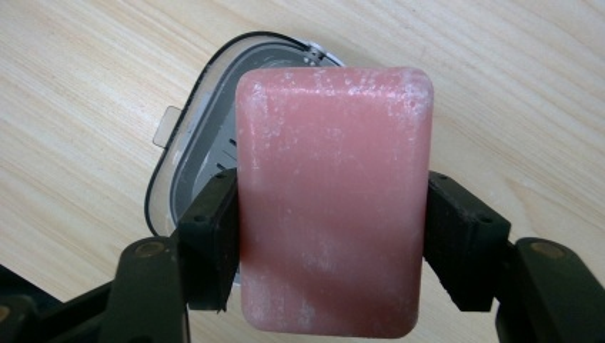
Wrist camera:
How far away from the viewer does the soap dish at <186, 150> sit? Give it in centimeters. 17.3
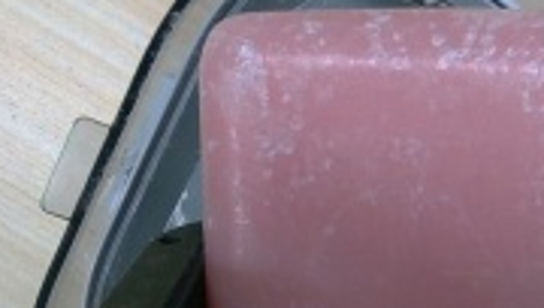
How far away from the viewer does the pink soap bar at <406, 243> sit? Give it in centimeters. 7.7
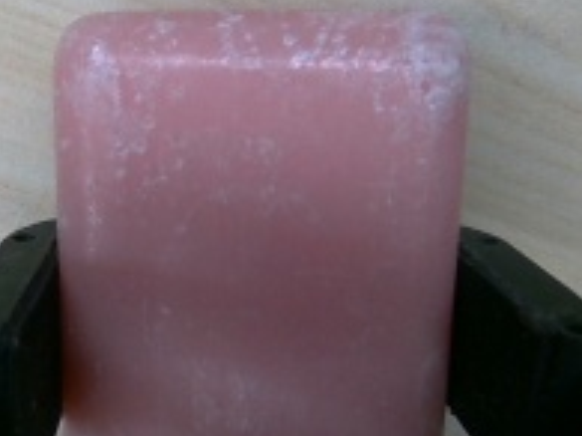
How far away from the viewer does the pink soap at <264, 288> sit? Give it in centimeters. 7.9
